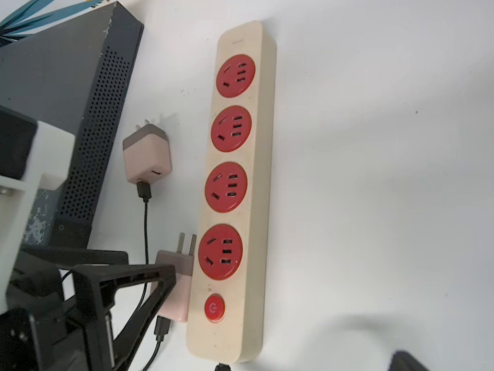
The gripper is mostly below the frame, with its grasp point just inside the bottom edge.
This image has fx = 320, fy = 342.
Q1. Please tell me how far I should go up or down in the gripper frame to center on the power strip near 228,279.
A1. You'd move 6.6 centimeters down.

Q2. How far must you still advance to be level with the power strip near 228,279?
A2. About 10.9 centimeters, forward only.

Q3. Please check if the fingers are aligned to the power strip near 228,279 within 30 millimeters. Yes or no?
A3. no

